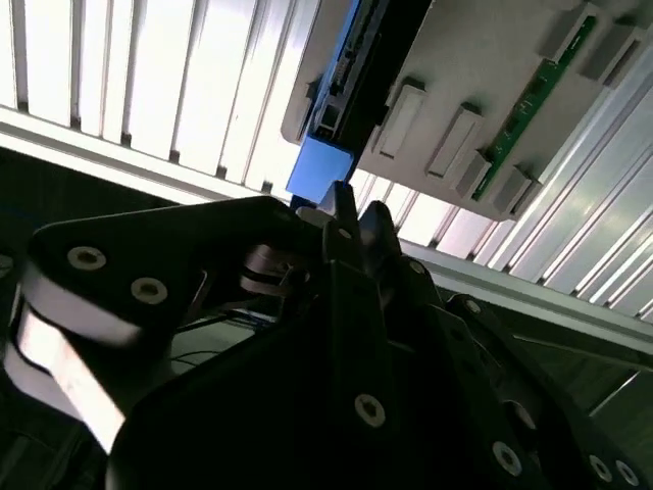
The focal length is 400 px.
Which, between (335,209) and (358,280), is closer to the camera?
(358,280)

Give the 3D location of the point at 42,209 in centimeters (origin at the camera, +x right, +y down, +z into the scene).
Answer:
(-92.5, -10.8, 130.5)

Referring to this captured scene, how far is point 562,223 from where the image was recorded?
1.159 ft

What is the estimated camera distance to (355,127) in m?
0.16

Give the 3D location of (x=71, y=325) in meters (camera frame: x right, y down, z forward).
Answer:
(-0.044, 0.014, 0.069)

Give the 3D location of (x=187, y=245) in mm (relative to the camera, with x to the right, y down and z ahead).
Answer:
(-30, 1, 87)

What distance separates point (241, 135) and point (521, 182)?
8.69 inches

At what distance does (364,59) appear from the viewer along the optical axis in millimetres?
146

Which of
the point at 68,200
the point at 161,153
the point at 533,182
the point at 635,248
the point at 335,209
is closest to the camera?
the point at 335,209

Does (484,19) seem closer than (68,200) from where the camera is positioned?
Yes

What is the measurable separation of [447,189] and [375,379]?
28.2cm

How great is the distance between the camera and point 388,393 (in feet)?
0.23

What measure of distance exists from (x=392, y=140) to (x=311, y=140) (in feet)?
0.52

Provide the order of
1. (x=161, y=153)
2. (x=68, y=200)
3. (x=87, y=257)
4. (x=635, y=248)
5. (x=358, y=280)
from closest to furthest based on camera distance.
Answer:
1. (x=87, y=257)
2. (x=358, y=280)
3. (x=161, y=153)
4. (x=635, y=248)
5. (x=68, y=200)

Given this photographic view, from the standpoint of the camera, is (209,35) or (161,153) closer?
(209,35)

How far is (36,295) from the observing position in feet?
0.22

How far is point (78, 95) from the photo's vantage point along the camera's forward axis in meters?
0.31

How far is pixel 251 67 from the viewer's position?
29.4cm

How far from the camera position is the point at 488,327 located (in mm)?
113

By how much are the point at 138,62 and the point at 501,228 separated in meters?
0.32

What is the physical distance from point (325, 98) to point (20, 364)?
126mm

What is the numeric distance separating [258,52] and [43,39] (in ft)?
0.51

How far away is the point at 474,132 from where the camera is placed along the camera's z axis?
0.30m
